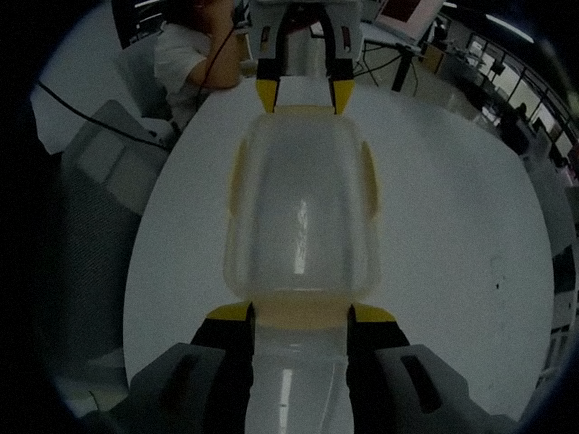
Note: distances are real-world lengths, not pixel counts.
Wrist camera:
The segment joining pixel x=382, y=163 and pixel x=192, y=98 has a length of 656 mm.
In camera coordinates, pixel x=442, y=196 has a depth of 242 mm.
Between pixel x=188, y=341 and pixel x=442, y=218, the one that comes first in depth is pixel x=188, y=341.
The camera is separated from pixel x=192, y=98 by 508 mm.
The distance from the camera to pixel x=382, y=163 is 264 mm.
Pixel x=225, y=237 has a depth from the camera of 214 mm.
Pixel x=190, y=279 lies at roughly 191 mm from the camera.
